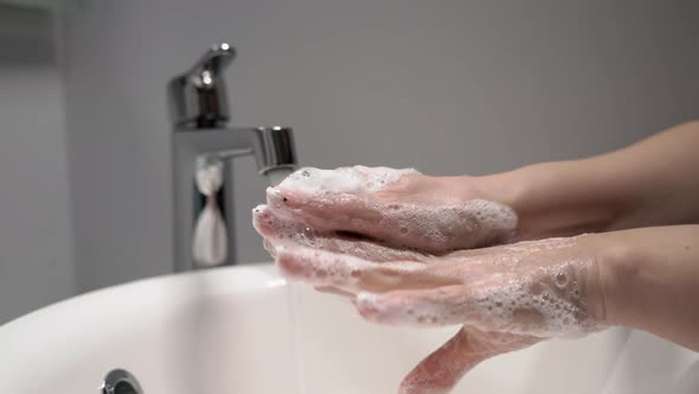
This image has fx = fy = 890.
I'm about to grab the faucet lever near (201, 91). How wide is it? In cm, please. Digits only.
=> 4.5
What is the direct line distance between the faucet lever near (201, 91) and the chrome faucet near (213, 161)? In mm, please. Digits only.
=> 53
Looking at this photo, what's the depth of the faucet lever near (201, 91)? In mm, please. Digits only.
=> 645
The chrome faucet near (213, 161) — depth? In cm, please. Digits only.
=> 66.1
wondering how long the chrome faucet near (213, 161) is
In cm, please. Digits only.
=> 16.6
